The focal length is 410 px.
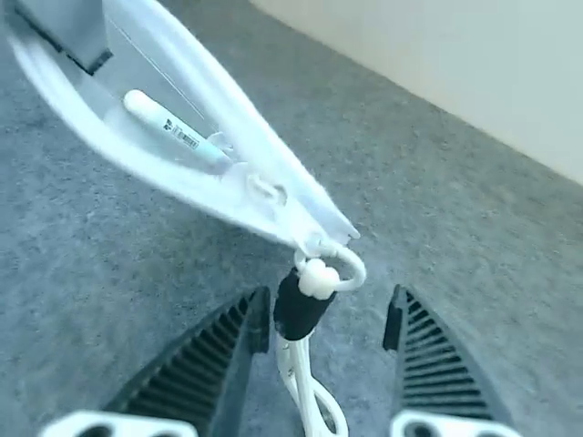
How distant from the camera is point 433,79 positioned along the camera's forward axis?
486 mm

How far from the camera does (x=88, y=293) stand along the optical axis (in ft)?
0.814

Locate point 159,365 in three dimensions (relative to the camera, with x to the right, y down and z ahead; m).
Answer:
(-0.031, 0.032, 0.090)

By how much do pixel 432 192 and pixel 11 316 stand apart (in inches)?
12.79

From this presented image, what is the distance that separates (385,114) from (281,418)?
346mm

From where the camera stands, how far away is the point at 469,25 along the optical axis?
1.423ft

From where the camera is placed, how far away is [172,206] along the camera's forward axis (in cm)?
30.9

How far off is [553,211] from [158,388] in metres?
0.399

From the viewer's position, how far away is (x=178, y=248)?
0.283 meters

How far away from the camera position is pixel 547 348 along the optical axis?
0.273 meters

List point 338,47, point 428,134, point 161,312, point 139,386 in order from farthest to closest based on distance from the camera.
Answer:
point 338,47 → point 428,134 → point 161,312 → point 139,386

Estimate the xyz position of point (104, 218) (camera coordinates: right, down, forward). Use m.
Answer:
(-0.140, -0.001, 0.291)

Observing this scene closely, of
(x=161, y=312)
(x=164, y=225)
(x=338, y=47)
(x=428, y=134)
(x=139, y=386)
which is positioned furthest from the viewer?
(x=338, y=47)

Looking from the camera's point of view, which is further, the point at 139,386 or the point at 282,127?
the point at 282,127

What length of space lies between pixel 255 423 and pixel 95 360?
9.2 cm

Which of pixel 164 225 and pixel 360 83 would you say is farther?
pixel 360 83

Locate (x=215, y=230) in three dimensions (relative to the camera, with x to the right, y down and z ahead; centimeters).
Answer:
(-6.4, 0.9, 29.9)

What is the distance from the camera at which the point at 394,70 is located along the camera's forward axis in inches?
20.20

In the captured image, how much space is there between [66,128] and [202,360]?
0.332 metres

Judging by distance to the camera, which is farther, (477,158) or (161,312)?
(477,158)

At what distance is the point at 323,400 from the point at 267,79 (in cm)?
36.1

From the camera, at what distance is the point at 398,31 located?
1.600 feet

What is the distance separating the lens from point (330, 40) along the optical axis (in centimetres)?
55.7
